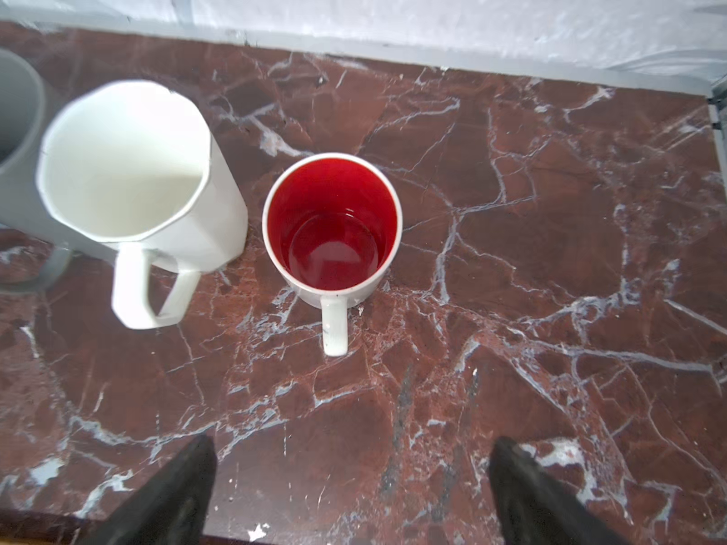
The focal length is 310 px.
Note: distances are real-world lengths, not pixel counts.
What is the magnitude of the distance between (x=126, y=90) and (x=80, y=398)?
210 mm

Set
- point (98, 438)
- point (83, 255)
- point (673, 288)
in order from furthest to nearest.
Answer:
point (673, 288) > point (83, 255) > point (98, 438)

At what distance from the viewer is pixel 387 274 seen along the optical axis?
0.864ft

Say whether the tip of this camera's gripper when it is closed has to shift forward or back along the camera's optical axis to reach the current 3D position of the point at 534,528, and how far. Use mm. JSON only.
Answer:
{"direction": "back", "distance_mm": 18}

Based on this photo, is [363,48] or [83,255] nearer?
[83,255]

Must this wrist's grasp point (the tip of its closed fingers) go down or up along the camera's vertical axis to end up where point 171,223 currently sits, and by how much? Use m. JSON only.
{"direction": "up", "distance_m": 0.074}

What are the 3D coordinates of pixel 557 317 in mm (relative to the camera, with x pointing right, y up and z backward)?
(163, -36, -268)

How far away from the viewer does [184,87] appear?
0.29 metres

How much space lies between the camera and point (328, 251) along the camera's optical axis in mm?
261

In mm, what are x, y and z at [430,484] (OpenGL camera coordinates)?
(50, -148, -230)

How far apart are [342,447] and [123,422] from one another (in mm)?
165

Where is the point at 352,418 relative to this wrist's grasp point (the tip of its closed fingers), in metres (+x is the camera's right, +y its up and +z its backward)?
(-0.003, -0.054, -0.141)

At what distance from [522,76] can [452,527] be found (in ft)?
1.27

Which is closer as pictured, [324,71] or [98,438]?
[98,438]

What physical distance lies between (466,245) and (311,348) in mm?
157

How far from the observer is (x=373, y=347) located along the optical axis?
0.25m

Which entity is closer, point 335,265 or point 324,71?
point 335,265

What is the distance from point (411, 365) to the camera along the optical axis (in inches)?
9.76

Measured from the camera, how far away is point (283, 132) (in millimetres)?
285

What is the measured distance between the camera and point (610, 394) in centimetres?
25.8

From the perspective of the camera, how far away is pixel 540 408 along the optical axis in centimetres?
25.0

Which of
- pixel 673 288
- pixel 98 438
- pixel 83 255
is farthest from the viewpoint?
pixel 673 288

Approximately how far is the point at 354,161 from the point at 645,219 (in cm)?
28.5

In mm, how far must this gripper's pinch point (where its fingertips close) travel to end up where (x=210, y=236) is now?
139

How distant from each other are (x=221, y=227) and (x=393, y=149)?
0.578 feet

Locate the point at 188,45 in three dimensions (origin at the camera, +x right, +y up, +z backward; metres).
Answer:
(-0.175, 0.213, -0.299)

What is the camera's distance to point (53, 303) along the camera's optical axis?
233 mm
